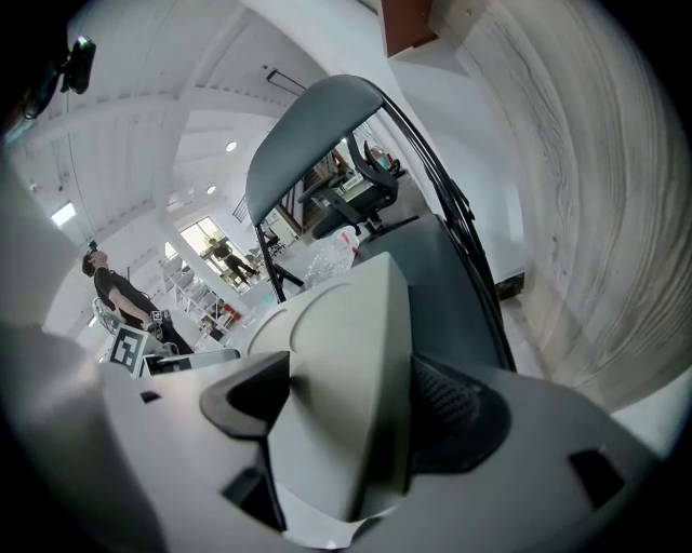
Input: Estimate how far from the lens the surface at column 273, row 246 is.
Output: 420.8 cm.
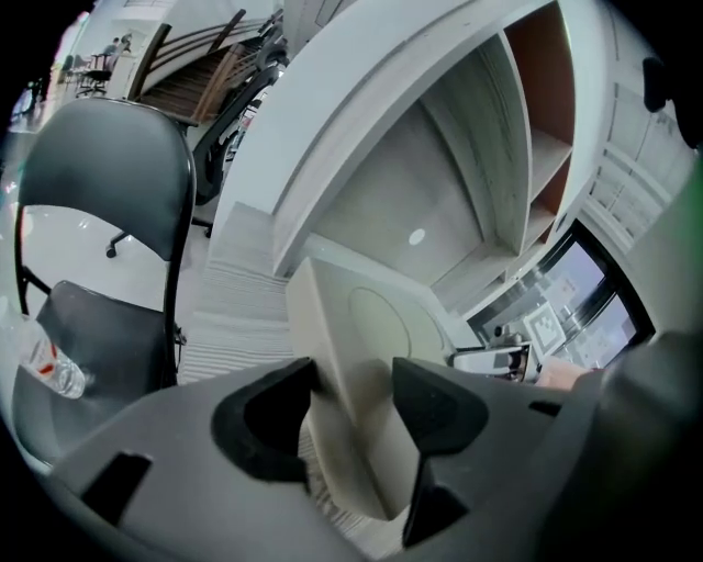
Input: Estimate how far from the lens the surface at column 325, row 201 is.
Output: 12.7 cm.
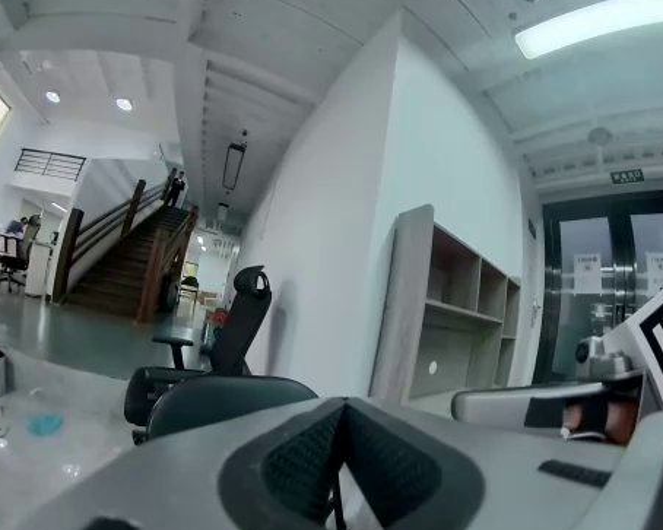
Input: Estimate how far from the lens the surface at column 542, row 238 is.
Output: 198.3 cm.
